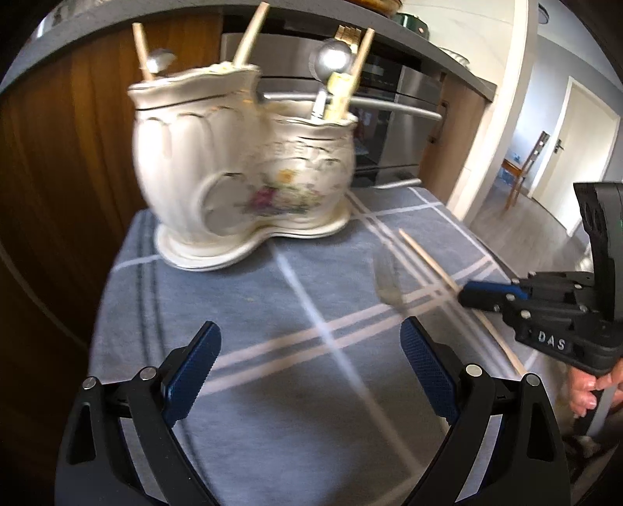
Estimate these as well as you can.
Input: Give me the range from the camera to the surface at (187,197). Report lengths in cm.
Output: About 12.5 centimeters from the camera.
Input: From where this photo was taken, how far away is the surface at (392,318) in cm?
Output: Somewhere near 18.1 centimeters.
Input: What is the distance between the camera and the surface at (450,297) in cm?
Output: That's 20.2 centimeters.
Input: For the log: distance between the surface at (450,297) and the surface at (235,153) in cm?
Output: Just about 21.8 centimeters.
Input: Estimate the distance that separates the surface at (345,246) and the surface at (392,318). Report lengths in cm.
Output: Just about 8.5 centimeters.
